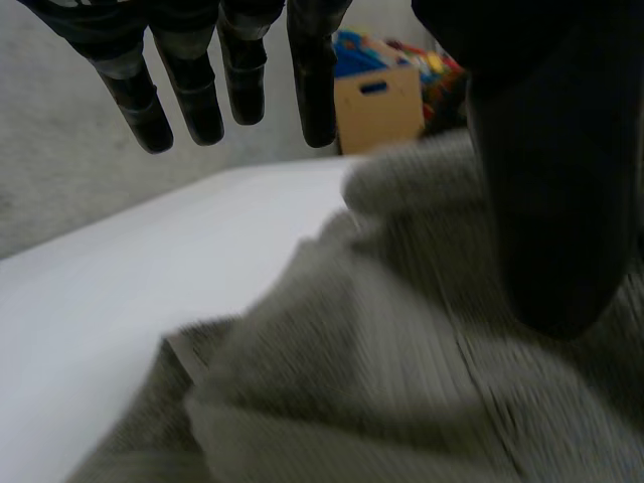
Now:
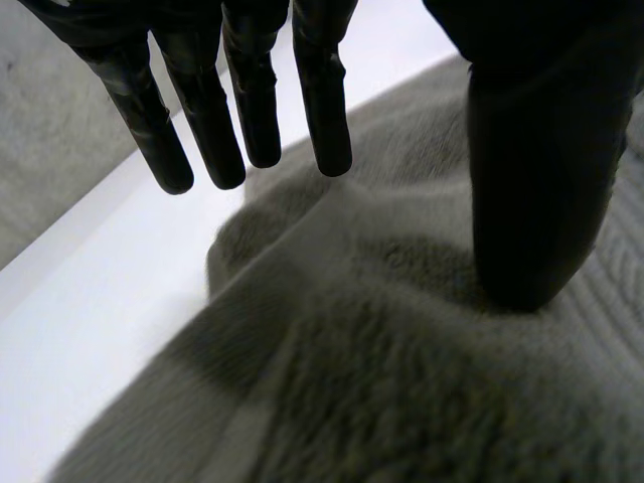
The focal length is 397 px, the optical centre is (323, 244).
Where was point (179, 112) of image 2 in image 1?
[83, 228]
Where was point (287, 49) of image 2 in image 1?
[217, 197]
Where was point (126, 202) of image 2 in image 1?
out of view
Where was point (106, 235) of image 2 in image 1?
out of view
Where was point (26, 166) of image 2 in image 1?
out of view
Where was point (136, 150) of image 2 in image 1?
[9, 258]
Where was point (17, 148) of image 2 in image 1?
out of view
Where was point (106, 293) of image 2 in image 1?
out of view
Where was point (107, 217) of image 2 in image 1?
out of view
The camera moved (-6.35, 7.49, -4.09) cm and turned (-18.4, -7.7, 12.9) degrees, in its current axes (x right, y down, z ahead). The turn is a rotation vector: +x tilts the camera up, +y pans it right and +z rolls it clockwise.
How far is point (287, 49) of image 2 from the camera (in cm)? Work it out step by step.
Same point in image 1: (217, 197)
Lens distortion: small
With the camera's turn undone = (217, 197) rotated by (18.4, 7.7, -12.9) degrees = (243, 84)
Disparity in x = 243 - 287 = -44 px
Pixels from centre = 243 - 323 = -80 px
Depth = (focal length * move right - pixels from centre * move ahead) / disparity = (397 * (-6.35) - (-80) * (-4.09)) / (-44) = (-2520.95 - 327.2) / (-44) = -2848.15 / (-44) = 64.7 cm
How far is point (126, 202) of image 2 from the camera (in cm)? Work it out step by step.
Same point in image 1: out of view, so can't triangulate
Estimated depth ≈ 43.9 cm
